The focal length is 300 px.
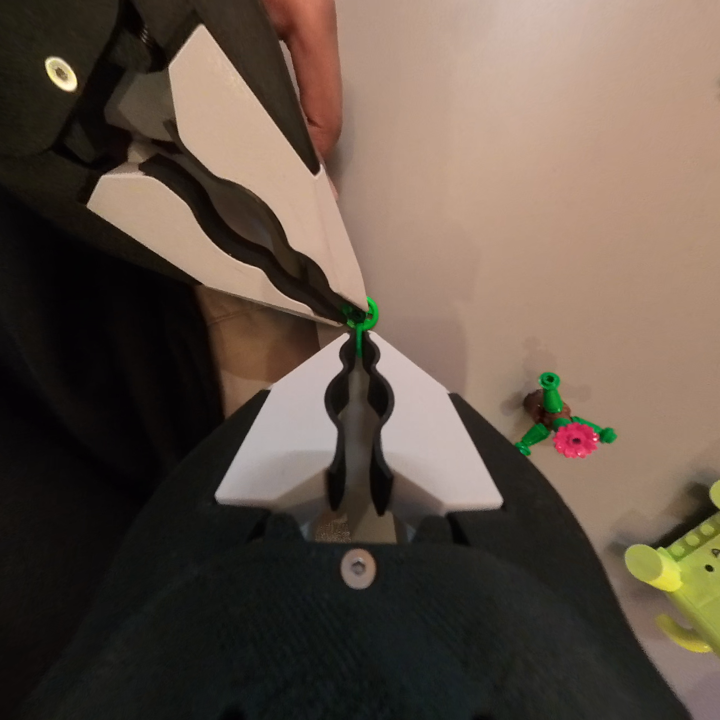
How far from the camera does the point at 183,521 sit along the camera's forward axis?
6.0cm

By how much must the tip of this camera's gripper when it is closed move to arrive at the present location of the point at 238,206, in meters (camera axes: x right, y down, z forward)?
(-0.062, -0.064, 0.002)

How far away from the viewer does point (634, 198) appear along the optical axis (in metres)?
0.122

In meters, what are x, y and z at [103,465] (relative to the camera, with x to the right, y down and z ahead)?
(-0.127, 0.052, 0.150)

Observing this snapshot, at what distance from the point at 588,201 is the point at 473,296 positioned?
57 mm

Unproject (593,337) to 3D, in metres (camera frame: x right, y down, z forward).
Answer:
(0.107, -0.010, 0.139)

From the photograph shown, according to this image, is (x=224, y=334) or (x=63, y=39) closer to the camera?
(x=63, y=39)

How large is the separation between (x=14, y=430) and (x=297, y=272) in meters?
0.140

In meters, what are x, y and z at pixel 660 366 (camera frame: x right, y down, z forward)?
(0.135, 0.003, 0.136)

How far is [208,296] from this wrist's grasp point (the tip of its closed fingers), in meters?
0.112

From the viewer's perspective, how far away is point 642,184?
0.396ft

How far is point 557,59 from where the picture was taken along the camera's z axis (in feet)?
0.380

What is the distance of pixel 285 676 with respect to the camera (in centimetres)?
3.9

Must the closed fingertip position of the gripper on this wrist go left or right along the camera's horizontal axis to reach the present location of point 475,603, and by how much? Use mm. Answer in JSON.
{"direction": "right", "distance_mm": 18}

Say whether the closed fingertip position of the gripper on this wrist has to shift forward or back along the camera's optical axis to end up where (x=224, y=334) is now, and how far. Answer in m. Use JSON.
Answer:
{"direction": "forward", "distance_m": 0.047}

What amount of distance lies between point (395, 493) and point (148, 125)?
145mm

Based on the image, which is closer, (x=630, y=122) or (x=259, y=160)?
(x=259, y=160)

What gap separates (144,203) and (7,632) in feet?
0.573

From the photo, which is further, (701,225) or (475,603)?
(701,225)

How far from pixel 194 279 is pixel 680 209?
0.638 ft

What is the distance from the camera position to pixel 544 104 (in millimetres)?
120

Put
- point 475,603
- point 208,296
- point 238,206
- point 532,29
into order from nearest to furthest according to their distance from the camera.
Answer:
point 475,603 → point 532,29 → point 238,206 → point 208,296

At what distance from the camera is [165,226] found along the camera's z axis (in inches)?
4.06

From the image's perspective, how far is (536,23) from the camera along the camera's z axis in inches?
4.51

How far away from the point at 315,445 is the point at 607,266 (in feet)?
0.471

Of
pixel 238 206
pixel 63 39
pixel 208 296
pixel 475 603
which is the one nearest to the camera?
pixel 475 603

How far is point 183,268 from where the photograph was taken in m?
0.114
